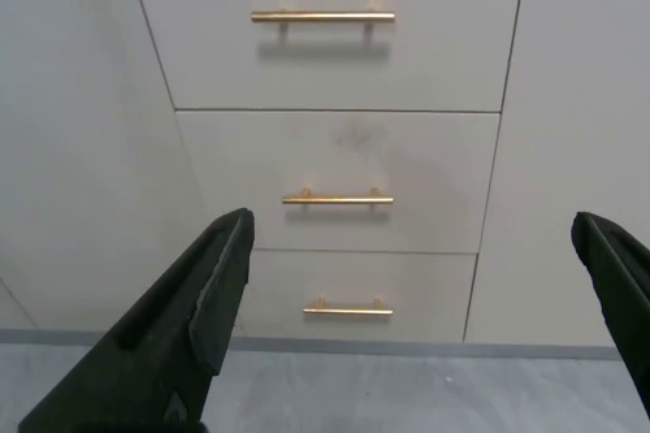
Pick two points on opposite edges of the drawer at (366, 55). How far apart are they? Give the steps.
Real size ~ 40.3 cm
Opposite edges: (160, 55), (507, 55)
Apparent size = 507 - 160 = 347 px
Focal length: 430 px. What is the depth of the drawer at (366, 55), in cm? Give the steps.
Distance from the camera = focal length * real size / apparent size = 430 * 40.3 / 347 = 49.9 cm
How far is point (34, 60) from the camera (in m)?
0.51
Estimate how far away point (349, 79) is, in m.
0.50
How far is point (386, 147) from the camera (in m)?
0.55
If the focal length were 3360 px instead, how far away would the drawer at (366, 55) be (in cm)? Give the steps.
Distance from the camera = focal length * real size / apparent size = 3360 * 40.3 / 347 = 390.2 cm
